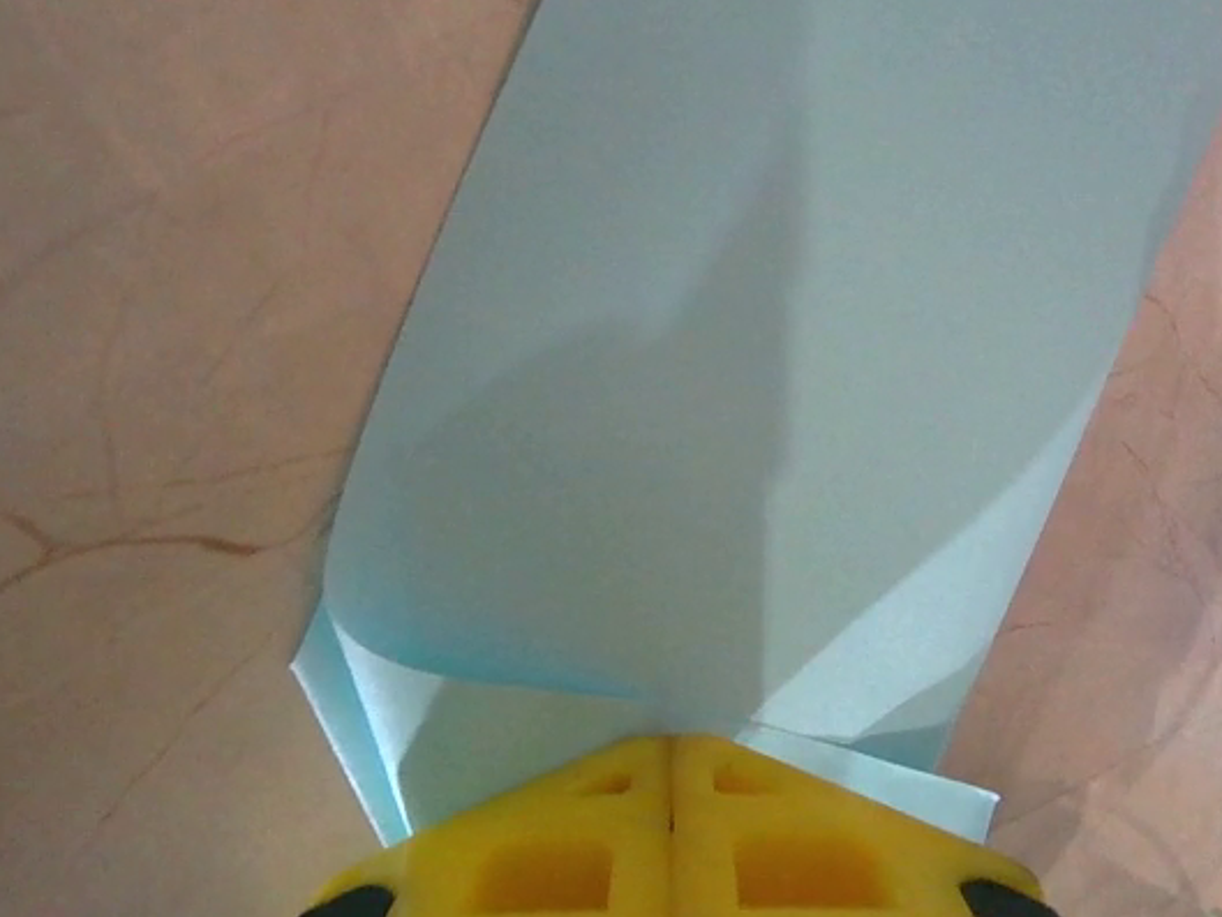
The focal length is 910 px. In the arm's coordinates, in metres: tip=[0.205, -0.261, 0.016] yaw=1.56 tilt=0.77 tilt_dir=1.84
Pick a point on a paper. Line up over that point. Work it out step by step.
Paper: pixel (830, 169)
Spot straight below the gripper: (651, 775)
Gap right in the image ≈ 0.023 m
Gap up in the image ≈ 0.061 m
Image right, in the arm's axes = (cos(yaw), sin(yaw)) = (cos(1.56), sin(1.56)) = (0.011, 1.000)
Image up, in the arm's axes = (-sin(yaw), cos(yaw)) = (-1.000, 0.011)
Move = gap right * image right + gap up * image up = 0.023 * (0.011, 1.000) + 0.061 * (-1.000, 0.011) = (-0.061, 0.024) m
Target = tip + move = (0.205, -0.261) + (-0.061, 0.024) = (0.144, -0.237) m
Distance to move = sqrt((-0.061)^2 + 0.024^2) = 0.066 m
Lined up before moving (within 0.02 m)? 0.066 >= 0.02, so no
